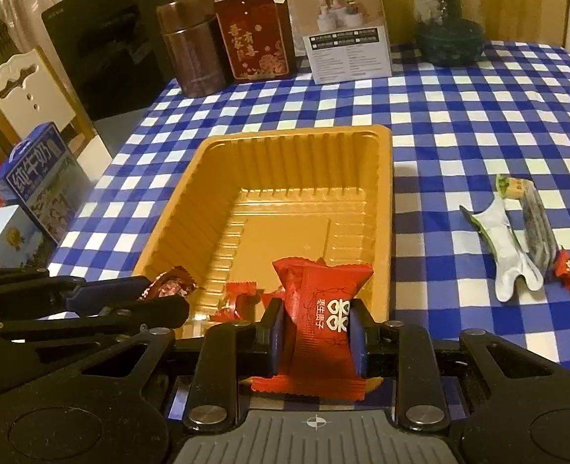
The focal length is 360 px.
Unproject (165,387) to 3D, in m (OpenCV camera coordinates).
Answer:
(-0.028, 0.035, 0.076)

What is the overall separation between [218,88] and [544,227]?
58.9cm

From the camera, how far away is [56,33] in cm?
74.9

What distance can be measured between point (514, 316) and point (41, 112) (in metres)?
1.599

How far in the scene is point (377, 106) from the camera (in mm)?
508

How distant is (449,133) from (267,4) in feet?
1.173

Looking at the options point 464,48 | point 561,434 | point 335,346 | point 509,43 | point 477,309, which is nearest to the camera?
point 561,434

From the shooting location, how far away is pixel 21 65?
107.9cm

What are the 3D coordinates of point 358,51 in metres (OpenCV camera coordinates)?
(0.114, -0.288, 0.536)

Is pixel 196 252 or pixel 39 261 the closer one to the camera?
pixel 196 252

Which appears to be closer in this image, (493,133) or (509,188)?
(509,188)

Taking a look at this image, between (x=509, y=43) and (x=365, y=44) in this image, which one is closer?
(x=365, y=44)

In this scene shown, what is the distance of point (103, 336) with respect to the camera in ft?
0.435

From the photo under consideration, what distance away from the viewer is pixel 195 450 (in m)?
0.050

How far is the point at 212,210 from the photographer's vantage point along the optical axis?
405mm

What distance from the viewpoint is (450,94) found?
0.491 metres

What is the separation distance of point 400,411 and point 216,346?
45 mm

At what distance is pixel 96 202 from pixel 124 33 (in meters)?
0.515

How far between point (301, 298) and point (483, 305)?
21.2 cm

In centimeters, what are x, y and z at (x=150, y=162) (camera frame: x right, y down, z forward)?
(-20.9, -10.6, 54.4)

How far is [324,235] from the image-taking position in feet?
1.217

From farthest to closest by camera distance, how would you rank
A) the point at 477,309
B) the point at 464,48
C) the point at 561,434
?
the point at 464,48
the point at 477,309
the point at 561,434

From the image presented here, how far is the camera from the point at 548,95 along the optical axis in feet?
1.442
